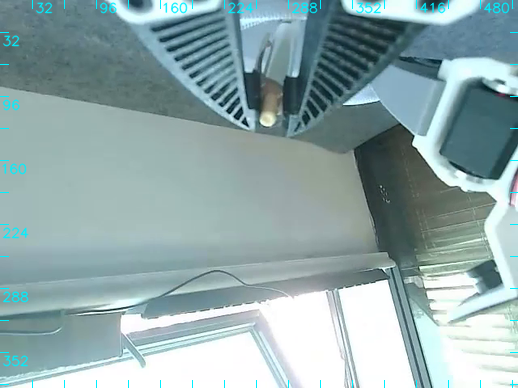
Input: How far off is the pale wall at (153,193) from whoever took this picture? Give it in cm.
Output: ~51.1 cm.
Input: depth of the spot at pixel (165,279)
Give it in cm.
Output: ~44.4 cm.
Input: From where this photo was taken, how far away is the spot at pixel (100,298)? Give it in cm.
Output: ~39.5 cm.
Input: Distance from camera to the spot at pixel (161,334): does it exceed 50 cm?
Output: Yes.
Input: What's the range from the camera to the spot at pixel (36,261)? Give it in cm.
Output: ~40.2 cm.
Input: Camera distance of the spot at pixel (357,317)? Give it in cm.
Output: ~84.1 cm.
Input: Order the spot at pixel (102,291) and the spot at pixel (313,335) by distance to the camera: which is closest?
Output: The spot at pixel (102,291).
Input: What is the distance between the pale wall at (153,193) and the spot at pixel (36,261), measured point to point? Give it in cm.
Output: ~16.5 cm.
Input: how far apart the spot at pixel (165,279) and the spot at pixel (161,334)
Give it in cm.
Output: ~44.7 cm.
